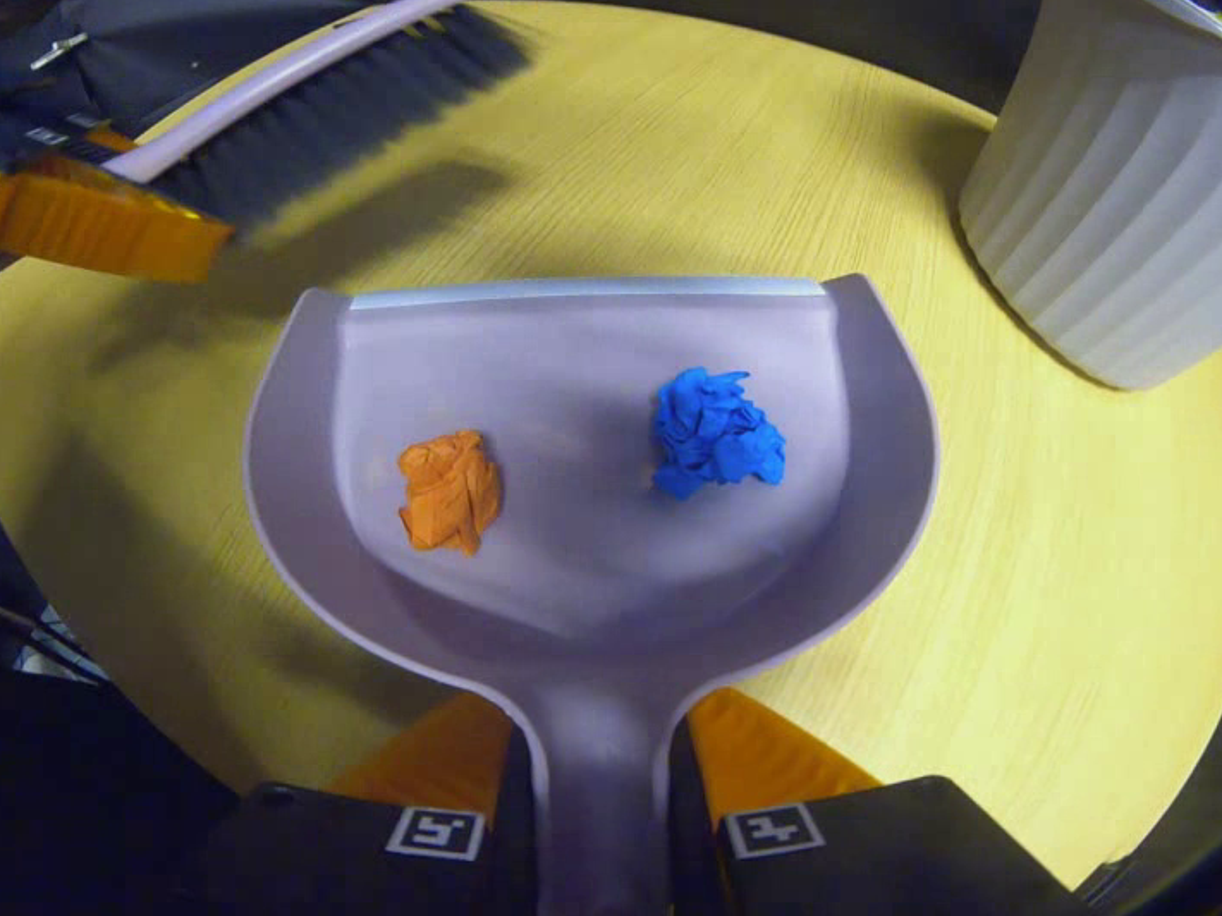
the orange paper scrap at pixel 451,475 - width - 0.029 metres
viewer distance to the pale lilac dustpan - 0.158 metres
range to the orange paper scrap at pixel 451,475 - 0.167 metres
camera depth of the blue scrap at pixel 719,440 - 0.164 metres
